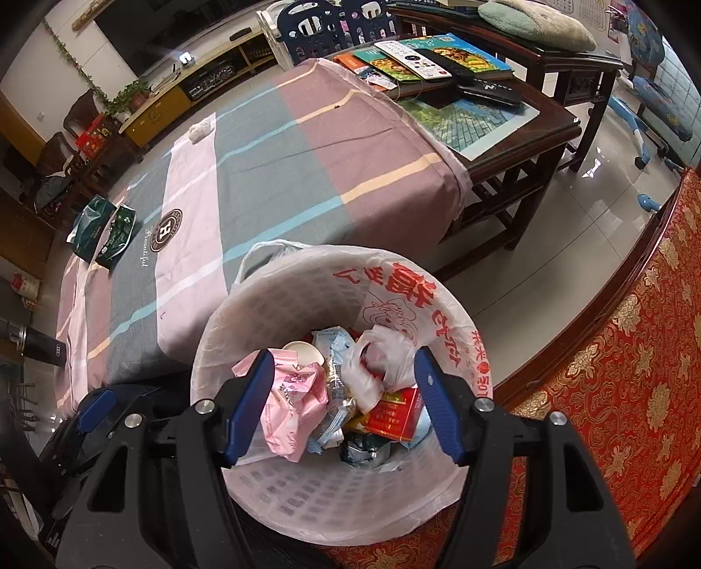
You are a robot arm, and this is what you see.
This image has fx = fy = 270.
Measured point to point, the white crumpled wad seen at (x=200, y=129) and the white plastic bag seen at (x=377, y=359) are 0.547 m apart.
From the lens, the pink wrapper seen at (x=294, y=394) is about 0.252 m away.
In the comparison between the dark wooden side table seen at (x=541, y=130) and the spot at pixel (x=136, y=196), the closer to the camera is the dark wooden side table seen at (x=541, y=130).
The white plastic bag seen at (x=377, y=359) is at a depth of 0.268 m.
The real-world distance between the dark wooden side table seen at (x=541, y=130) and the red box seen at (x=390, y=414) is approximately 0.437 m.
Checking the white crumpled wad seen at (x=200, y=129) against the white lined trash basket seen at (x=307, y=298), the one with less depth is the white lined trash basket.
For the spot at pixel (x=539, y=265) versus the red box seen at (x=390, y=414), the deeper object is the spot at pixel (x=539, y=265).
